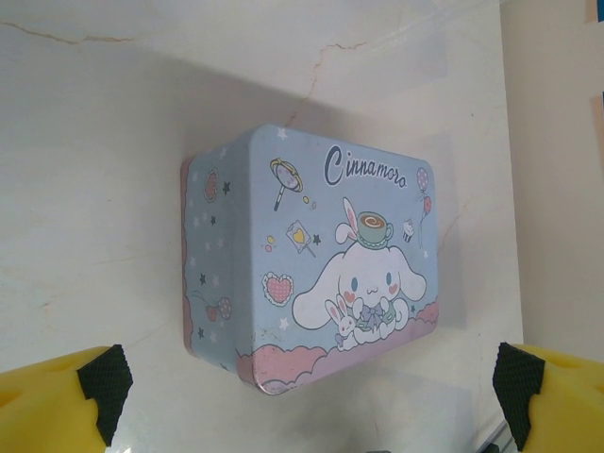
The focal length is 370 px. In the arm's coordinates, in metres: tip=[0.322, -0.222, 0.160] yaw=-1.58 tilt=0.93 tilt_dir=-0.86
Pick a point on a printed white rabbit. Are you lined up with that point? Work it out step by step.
Printed white rabbit: at (344, 321)
Where the gripper would land, going straight down: (116, 316)
Offset right in the picture: about 0.096 m
Offset up in the picture: about -0.006 m
Picture right, in the arm's axes = (cos(yaw), sin(yaw)) = (cos(-1.58), sin(-1.58)) = (-0.009, -1.000)
Picture up, in the arm's axes = (-sin(yaw), cos(yaw)) = (1.000, -0.009)
Move = offset right * picture right + offset up * picture up = 0.096 * (-0.009, -1.000) + (-0.006) * (1.000, -0.009) = (-0.007, -0.096) m
Target = tip + move = (0.322, -0.222) + (-0.007, -0.096) = (0.315, -0.318) m
Length of the move = sqrt((-0.007)^2 + (-0.096)^2) = 0.096 m
Lined up (within 0.02 m)? 0.096 >= 0.02, so no
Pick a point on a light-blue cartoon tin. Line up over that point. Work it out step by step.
Light-blue cartoon tin: at (311, 250)
Where the gripper would land, going straight down: (116, 316)
Offset right in the picture: about 0.069 m
Offset up in the picture: about 0.033 m
Picture right, in the arm's axes = (cos(yaw), sin(yaw)) = (cos(-1.58), sin(-1.58)) = (-0.009, -1.000)
Picture up, in the arm's axes = (-sin(yaw), cos(yaw)) = (1.000, -0.009)
Move = offset right * picture right + offset up * picture up = 0.069 * (-0.009, -1.000) + 0.033 * (1.000, -0.009) = (0.032, -0.069) m
Target = tip + move = (0.322, -0.222) + (0.032, -0.069) = (0.354, -0.291) m
Length of the move = sqrt(0.032^2 + (-0.069)^2) = 0.076 m
Lined up to begin with (within 0.02 m)? 0.076 >= 0.02, so no
